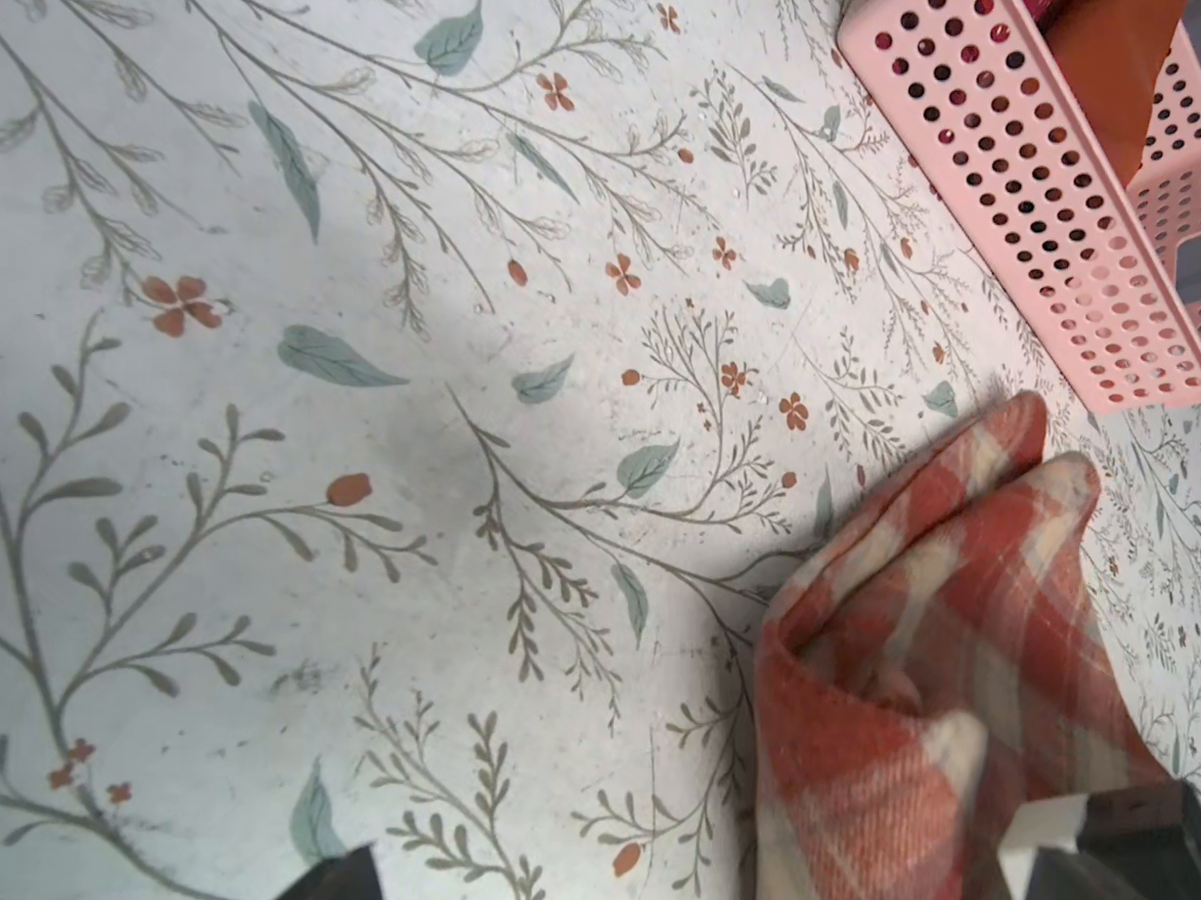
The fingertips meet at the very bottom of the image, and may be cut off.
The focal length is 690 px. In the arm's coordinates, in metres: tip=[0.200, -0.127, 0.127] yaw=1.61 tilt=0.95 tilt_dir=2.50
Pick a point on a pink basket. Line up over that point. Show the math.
Pink basket: pixel (944, 48)
Where the gripper would land: (408, 785)
Gap right in the image ≈ 0.211 m
Gap up in the image ≈ 0.299 m
Image right, in the arm's axes = (cos(yaw), sin(yaw)) = (cos(1.61), sin(1.61)) = (-0.039, 0.999)
Image up, in the arm's axes = (-sin(yaw), cos(yaw)) = (-0.999, -0.039)
Move = gap right × image right + gap up × image up = 0.211 × (-0.039, 0.999) + 0.299 × (-0.999, -0.039) = (-0.307, 0.199) m
Target = tip + move = (0.200, -0.127) + (-0.307, 0.199) = (-0.107, 0.072) m
Length of the move = √((-0.307)² + 0.199²) = 0.366 m
Lined up already (within 0.02 m)? 0.366 ≥ 0.02, so no
